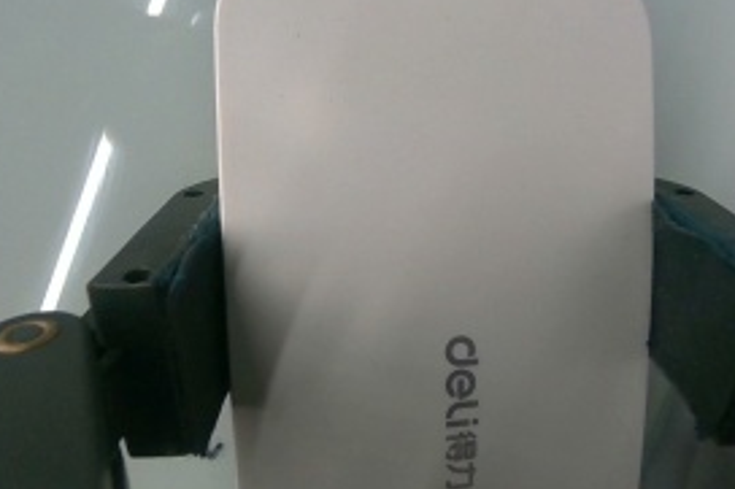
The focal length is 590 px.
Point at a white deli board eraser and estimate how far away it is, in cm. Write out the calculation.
Location: (436, 79)
Edge pixels: (225, 253), (649, 253)
Size in pixels = 649 − 225 = 424 px
Actual size ≈ 6.2 cm
Depth = focal length × actual size / size in pixels = 590 × 6.2 / 424 = 8.6 cm
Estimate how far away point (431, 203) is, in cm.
8.3
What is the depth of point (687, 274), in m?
0.08
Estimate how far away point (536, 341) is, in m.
0.09
